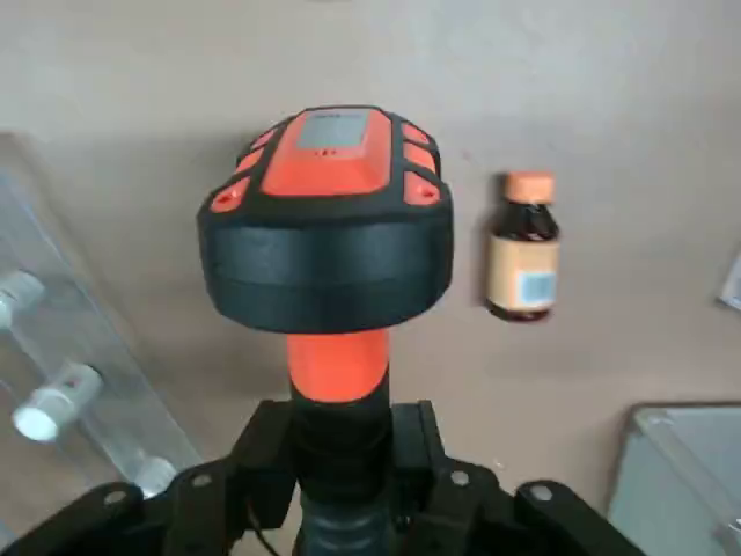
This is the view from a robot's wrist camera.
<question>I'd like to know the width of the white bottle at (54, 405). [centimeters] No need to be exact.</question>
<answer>3 centimeters</answer>
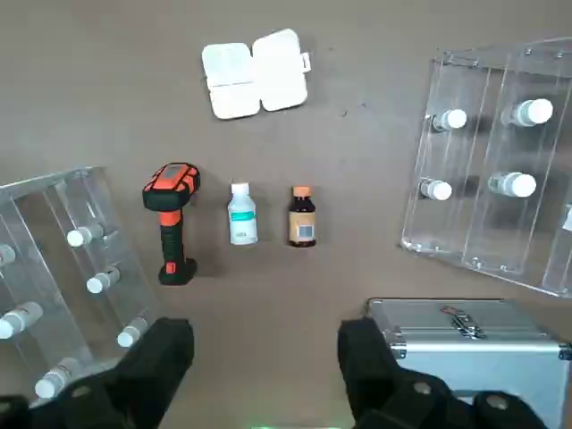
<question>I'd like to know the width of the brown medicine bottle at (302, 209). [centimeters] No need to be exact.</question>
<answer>4 centimeters</answer>
